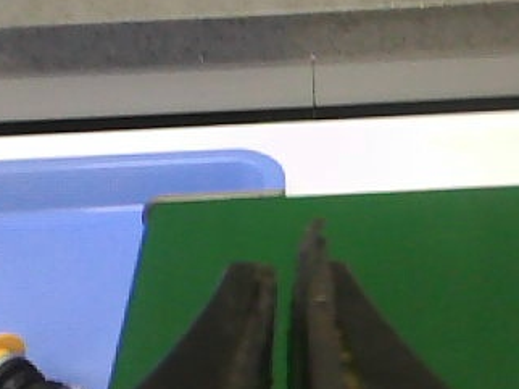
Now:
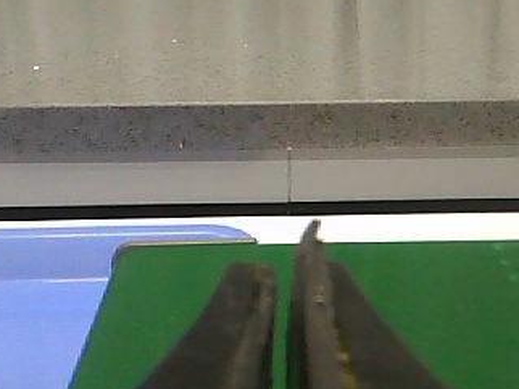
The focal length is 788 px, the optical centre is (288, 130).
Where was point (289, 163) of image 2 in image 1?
[313, 69]
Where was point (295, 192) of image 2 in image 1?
[321, 97]
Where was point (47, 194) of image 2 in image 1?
[72, 107]
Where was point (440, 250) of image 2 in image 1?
[467, 199]
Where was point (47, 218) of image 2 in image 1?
[75, 128]
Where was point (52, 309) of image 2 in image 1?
[89, 241]
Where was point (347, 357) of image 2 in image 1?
on the gripper
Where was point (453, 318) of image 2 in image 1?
[479, 287]
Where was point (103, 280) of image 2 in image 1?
[136, 205]
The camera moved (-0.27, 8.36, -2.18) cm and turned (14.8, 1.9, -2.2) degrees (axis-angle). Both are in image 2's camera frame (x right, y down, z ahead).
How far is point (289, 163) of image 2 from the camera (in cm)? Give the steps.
In image 1: (313, 69)
Lens distortion: small
With the camera's turn undone = (313, 69) rotated by (-14.8, -1.9, 2.2) degrees = (285, 275)
Parallax in y = 275 - 163 = 112 px
Pixels from centre = 275 - 130 = 145 px
Depth = (focal length * move down - pixels from centre * move ahead) / parallax = (788 * 8.36 - 145 * (-2.18)) / 112 = (6587.68 - (-316.1)) / 112 = 6903.78 / 112 = 61.6 cm
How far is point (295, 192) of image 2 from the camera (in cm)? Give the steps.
In image 1: (321, 97)
Lens distortion: small
With the camera's turn undone = (321, 97) rotated by (-14.8, -1.9, 2.2) degrees = (292, 304)
Parallax in y = 304 - 192 = 112 px
Pixels from centre = 304 - 130 = 174 px
Depth = (focal length * move down - pixels from centre * move ahead) / parallax = (788 * 8.36 - 174 * (-2.18)) / 112 = (6587.68 - (-379.32)) / 112 = 6967 / 112 = 62.2 cm
